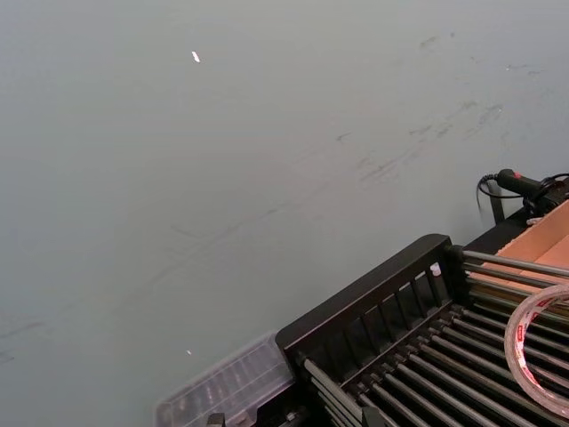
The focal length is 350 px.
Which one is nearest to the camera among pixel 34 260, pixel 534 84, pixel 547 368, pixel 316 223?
pixel 547 368

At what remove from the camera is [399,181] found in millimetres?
533

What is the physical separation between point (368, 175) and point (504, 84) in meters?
0.29

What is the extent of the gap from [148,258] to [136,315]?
2.94 inches

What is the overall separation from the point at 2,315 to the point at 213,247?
0.789ft

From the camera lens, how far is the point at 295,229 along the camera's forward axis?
48.2 centimetres

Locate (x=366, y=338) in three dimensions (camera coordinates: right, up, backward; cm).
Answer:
(9.0, -14.2, -40.1)

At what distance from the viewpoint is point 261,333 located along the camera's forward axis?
498 mm

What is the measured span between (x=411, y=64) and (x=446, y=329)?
0.35 meters

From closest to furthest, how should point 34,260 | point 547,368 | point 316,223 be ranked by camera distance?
point 547,368 < point 34,260 < point 316,223

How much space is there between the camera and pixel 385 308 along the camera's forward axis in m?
0.41

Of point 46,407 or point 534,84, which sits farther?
point 534,84

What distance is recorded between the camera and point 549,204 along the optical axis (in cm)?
49.6

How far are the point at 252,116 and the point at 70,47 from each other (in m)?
0.20

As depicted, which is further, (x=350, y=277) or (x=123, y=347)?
(x=350, y=277)

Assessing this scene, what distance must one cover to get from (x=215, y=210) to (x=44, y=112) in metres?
0.20

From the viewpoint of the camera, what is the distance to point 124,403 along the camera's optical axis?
1.479 ft

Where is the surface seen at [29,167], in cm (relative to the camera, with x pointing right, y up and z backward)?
(-26.8, 4.8, -36.3)

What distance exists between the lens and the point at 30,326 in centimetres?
39.7

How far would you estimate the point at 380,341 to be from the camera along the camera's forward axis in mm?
406

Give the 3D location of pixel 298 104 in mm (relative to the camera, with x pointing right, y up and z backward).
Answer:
(13, 137, -442)

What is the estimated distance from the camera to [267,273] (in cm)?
48.1

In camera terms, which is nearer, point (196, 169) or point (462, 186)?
point (196, 169)
